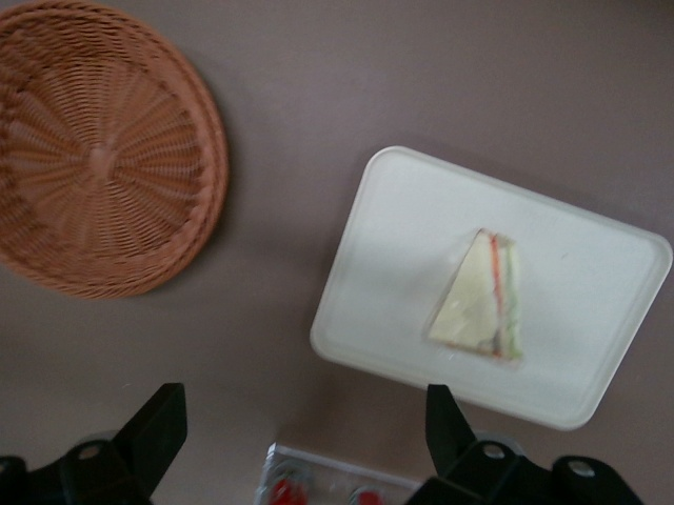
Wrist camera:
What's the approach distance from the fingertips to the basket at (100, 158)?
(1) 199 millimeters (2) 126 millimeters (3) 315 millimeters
3
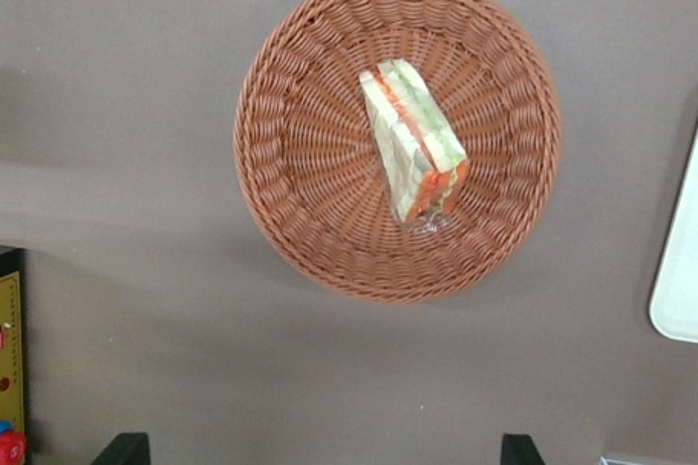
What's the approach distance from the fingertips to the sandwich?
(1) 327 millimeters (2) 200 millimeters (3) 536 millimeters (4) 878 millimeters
1
